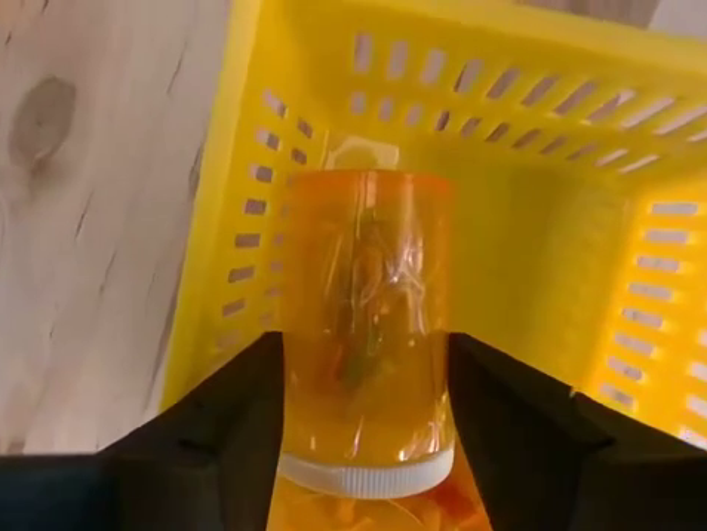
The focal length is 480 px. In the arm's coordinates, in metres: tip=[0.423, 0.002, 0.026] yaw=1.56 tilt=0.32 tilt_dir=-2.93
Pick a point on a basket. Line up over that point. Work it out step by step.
Basket: at (675, 297)
Going straight down, the gripper lands at: (374, 349)
Offset right in the image ≈ 0.077 m
Offset up in the image ≈ 0.011 m
Image right, in the arm's axes = (cos(yaw), sin(yaw)) = (cos(1.56), sin(1.56)) = (0.011, 1.000)
Image up, in the arm's axes = (-sin(yaw), cos(yaw)) = (-1.000, 0.011)
Move = offset right · image right + offset up · image up = 0.077 · (0.011, 1.000) + 0.011 · (-1.000, 0.011) = (-0.010, 0.077) m
Target = tip + move = (0.423, 0.002) + (-0.010, 0.077) = (0.413, 0.079) m
Length of the move = √((-0.010)² + 0.077²) = 0.078 m
Already lined up (within 0.02 m)? 0.078 ≥ 0.02, so no
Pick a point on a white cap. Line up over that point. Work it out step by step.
White cap: at (369, 479)
Going straight down, the gripper lands at: (374, 349)
Offset right in the image ≈ -0.001 m
Offset up in the image ≈ -0.021 m
Image right, in the arm's axes = (cos(yaw), sin(yaw)) = (cos(1.56), sin(1.56)) = (0.011, 1.000)
Image up, in the arm's axes = (-sin(yaw), cos(yaw)) = (-1.000, 0.011)
Move = offset right · image right + offset up · image up = -0.001 · (0.011, 1.000) + (-0.021) · (-1.000, 0.011) = (0.021, -0.001) m
Target = tip + move = (0.423, 0.002) + (0.021, -0.001) = (0.444, 0.001) m
Length of the move = √(0.021² + (-0.001)²) = 0.021 m
Already lined up (within 0.02 m)? 0.021 ≥ 0.02, so no
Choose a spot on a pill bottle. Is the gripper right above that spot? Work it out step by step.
Pill bottle: at (362, 297)
Going straight down, the gripper lands at: (374, 349)
Offset right in the image ≈ -0.002 m
Offset up in the image ≈ 0.014 m
Image right, in the arm's axes = (cos(yaw), sin(yaw)) = (cos(1.56), sin(1.56)) = (0.011, 1.000)
Image up, in the arm's axes = (-sin(yaw), cos(yaw)) = (-1.000, 0.011)
Move = offset right · image right + offset up · image up = -0.002 · (0.011, 1.000) + 0.014 · (-1.000, 0.011) = (-0.014, -0.002) m
Target = tip + move = (0.423, 0.002) + (-0.014, -0.002) = (0.409, 0.000) m
Length of the move = √((-0.014)² + (-0.002)²) = 0.014 m
Lined up (within 0.02 m)? 0.014 < 0.02, so yes
